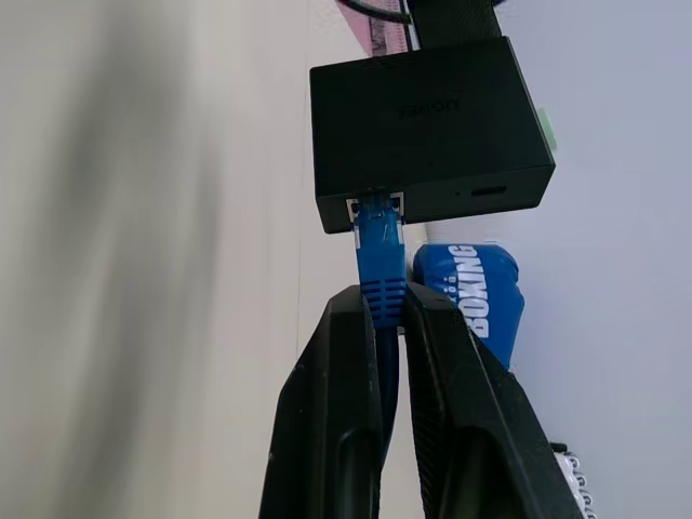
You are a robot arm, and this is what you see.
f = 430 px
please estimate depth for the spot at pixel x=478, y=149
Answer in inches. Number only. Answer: 4.1
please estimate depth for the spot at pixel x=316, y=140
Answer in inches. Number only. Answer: 4.2
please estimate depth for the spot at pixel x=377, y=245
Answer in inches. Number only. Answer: 3.8
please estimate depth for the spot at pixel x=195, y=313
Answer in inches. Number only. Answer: 8.1
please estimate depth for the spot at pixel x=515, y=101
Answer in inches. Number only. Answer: 4.2
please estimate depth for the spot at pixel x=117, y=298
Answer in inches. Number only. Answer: 6.5
